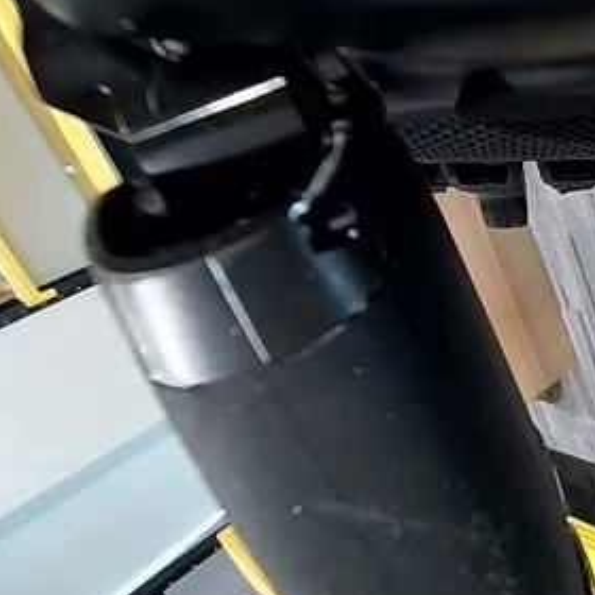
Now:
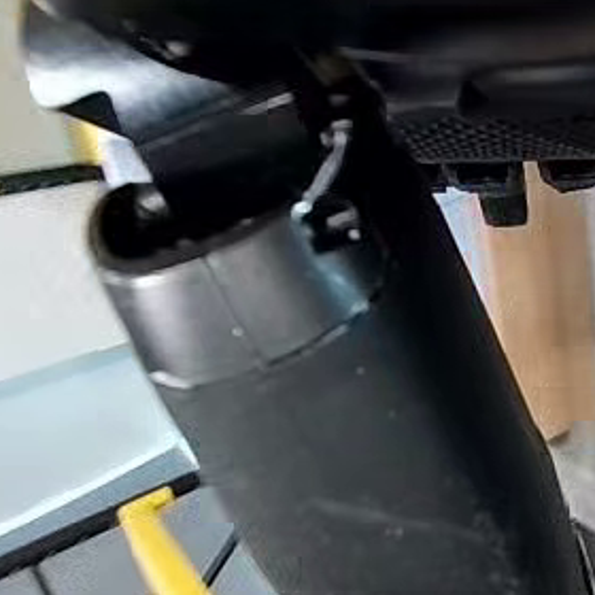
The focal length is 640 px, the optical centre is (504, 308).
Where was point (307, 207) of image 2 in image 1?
on the gripper
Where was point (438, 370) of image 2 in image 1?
on the gripper
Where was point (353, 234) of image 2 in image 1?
on the gripper
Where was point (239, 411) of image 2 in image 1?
on the gripper
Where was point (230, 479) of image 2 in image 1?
on the gripper
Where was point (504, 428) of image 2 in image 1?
on the gripper
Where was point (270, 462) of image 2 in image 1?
on the gripper
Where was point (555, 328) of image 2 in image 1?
[517, 301]
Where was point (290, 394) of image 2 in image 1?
on the gripper
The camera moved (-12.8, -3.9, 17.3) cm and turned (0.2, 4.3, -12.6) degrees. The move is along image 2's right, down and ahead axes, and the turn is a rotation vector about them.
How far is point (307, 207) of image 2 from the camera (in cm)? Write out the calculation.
Same point in image 1: it moves with the camera, so can't triangulate
Estimated depth ≈ 5.9 cm
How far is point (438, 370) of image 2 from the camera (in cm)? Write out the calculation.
Same point in image 1: it moves with the camera, so can't triangulate
Estimated depth ≈ 7.3 cm
